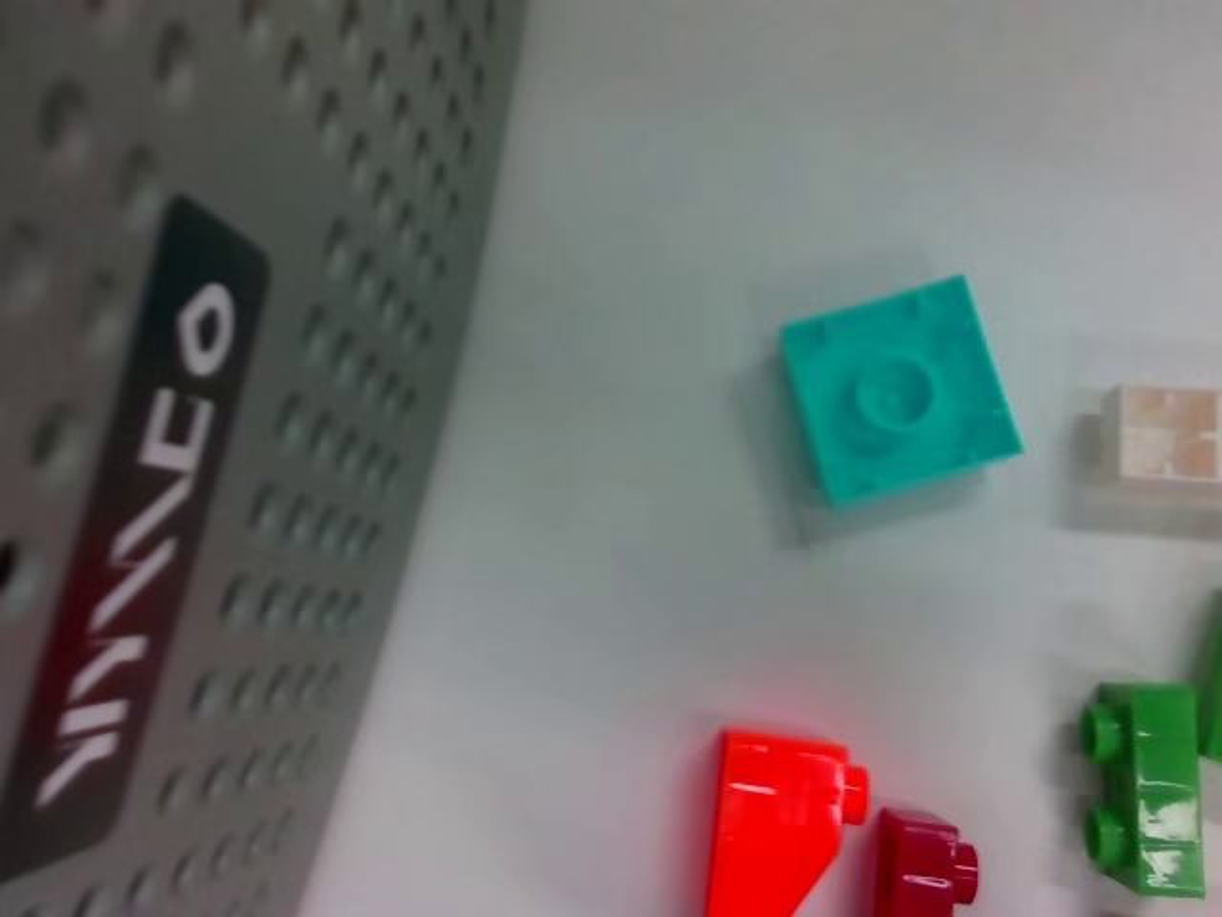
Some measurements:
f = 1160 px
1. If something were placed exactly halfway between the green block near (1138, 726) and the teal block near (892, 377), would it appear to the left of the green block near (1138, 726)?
yes
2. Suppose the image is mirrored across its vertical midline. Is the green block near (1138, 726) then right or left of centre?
left
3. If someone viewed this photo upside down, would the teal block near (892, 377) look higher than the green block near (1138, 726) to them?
no
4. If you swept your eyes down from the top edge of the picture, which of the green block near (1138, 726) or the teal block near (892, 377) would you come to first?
the teal block
